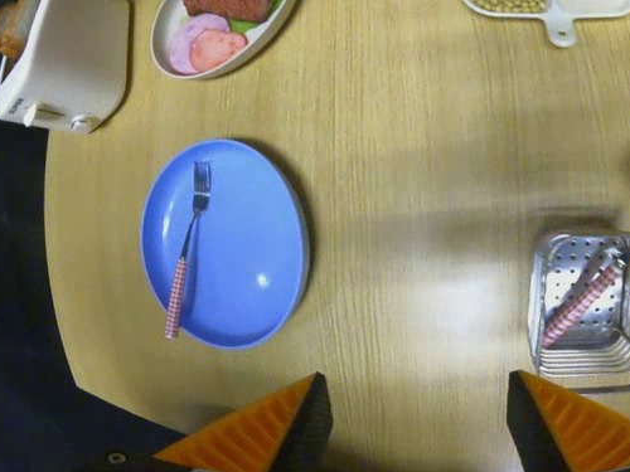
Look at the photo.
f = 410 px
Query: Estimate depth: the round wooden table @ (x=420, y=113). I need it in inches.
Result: It's 11.9 inches away.
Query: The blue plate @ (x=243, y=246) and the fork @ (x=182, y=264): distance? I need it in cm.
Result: Somewhere around 6.8 centimetres.
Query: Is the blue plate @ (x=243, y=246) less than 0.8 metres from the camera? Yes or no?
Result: yes
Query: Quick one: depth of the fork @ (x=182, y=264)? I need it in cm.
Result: 38.9 centimetres.
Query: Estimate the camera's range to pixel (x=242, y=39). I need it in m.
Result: Around 0.375 metres.
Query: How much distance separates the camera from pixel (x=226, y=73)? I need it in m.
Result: Its depth is about 0.396 metres.
